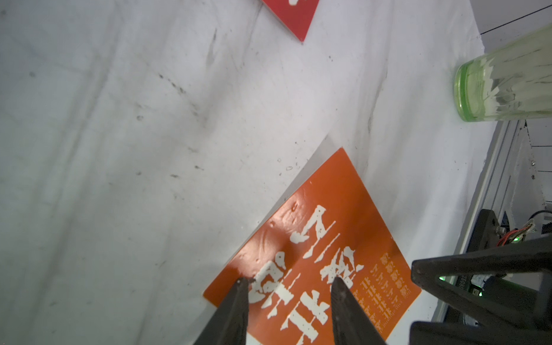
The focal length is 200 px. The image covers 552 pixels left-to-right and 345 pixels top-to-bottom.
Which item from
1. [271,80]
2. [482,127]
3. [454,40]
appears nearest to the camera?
[271,80]

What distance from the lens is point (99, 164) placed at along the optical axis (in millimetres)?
69

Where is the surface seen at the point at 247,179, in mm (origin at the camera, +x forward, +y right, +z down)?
(94, -13, 3)

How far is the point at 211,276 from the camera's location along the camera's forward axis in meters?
0.088

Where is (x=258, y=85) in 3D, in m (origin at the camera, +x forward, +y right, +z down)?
(0.095, -0.008, -0.039)

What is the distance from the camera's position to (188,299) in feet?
0.275

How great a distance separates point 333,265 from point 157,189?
102 millimetres

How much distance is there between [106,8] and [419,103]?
0.198 meters

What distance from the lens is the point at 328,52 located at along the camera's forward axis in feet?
0.370

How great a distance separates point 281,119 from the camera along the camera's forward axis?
0.331ft

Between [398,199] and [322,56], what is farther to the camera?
[398,199]

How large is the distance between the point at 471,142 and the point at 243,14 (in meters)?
0.269

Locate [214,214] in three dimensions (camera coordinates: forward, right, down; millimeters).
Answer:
(88, -27, 17)

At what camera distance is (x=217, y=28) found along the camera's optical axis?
0.278 ft

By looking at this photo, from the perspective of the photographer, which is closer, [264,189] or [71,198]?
[71,198]

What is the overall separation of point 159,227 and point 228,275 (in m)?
0.036

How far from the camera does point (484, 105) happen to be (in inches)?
7.13

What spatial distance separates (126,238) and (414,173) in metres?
0.192

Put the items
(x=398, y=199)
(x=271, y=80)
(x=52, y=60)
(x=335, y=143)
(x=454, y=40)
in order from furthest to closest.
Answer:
(x=454, y=40) > (x=398, y=199) > (x=335, y=143) > (x=271, y=80) > (x=52, y=60)

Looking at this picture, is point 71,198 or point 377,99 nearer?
point 71,198

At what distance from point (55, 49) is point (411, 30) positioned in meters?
0.205

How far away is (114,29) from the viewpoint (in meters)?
0.070

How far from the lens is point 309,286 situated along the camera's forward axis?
112 millimetres
